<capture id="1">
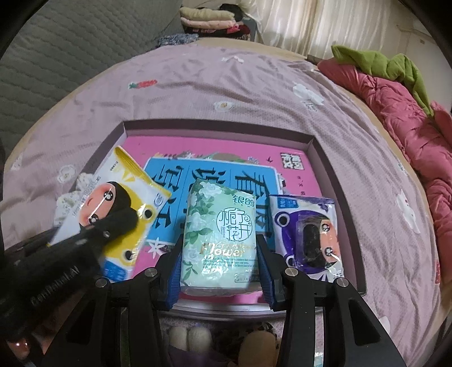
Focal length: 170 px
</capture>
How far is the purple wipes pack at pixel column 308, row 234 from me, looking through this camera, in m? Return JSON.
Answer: {"estimate_m": 0.137}
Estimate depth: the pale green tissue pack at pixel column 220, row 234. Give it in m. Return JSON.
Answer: {"estimate_m": 0.103}
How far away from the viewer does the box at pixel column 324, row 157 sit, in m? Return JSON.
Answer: {"estimate_m": 0.202}
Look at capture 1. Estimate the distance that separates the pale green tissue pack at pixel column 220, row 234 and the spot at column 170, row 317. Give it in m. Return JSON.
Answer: {"estimate_m": 0.085}
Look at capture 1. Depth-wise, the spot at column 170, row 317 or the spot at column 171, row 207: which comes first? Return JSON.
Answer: {"estimate": "spot at column 170, row 317"}
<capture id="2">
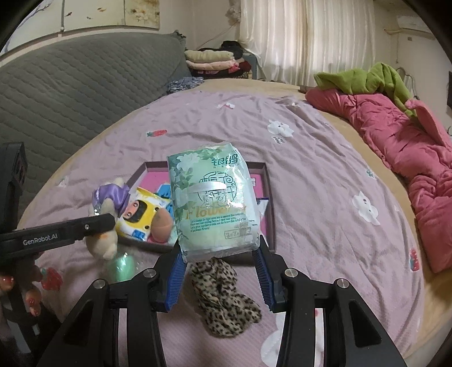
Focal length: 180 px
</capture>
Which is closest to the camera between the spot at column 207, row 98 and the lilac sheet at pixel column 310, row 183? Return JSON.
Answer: {"estimate": "lilac sheet at pixel column 310, row 183"}
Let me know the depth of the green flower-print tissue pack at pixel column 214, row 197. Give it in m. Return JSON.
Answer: {"estimate_m": 0.103}
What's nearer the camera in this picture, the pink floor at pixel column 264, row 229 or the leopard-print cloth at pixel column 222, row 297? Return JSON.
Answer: {"estimate": "leopard-print cloth"}
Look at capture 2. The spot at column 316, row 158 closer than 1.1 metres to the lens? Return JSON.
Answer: {"estimate": true}
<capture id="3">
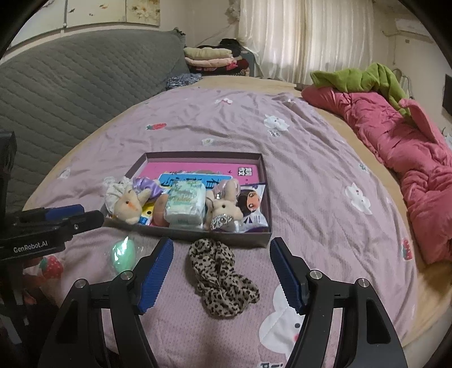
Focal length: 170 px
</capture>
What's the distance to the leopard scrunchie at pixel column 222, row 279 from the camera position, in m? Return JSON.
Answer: {"estimate_m": 0.200}
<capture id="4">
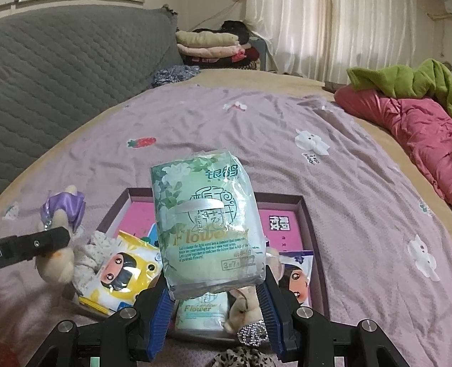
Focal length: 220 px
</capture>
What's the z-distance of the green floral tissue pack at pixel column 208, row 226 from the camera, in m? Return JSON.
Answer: {"estimate_m": 0.103}
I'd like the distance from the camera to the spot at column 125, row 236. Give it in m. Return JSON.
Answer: {"estimate_m": 0.264}
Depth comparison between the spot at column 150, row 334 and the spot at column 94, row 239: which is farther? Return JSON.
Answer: {"estimate": "spot at column 94, row 239"}
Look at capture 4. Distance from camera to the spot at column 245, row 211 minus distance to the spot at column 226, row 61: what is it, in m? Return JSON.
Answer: {"estimate_m": -1.495}
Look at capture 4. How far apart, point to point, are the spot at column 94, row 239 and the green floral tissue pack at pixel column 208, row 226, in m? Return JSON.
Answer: {"estimate_m": 0.223}
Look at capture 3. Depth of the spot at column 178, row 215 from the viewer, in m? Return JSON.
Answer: {"estimate_m": 0.238}
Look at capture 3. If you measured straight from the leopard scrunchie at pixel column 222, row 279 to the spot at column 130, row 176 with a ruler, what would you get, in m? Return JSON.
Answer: {"estimate_m": 0.307}
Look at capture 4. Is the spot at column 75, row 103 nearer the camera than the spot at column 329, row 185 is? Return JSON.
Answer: {"estimate": false}
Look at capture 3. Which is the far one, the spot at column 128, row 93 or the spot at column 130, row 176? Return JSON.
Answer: {"estimate": "spot at column 128, row 93"}
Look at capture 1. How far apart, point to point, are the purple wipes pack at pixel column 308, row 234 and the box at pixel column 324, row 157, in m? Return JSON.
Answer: {"estimate_m": 0.123}
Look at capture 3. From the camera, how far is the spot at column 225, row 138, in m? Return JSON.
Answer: {"estimate_m": 0.485}
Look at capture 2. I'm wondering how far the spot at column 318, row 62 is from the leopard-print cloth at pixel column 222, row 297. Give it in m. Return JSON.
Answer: {"estimate_m": 2.975}
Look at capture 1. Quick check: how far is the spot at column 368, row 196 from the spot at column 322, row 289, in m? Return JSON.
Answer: {"estimate_m": 0.226}
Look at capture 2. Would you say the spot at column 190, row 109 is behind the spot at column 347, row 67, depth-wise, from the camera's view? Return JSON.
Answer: {"estimate": false}
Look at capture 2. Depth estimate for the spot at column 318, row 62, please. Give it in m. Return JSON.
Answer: {"estimate_m": 1.910}
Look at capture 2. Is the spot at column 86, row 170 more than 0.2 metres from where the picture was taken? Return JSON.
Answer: {"estimate": true}
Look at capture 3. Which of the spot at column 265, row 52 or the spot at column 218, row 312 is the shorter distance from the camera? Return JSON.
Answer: {"estimate": "spot at column 218, row 312"}
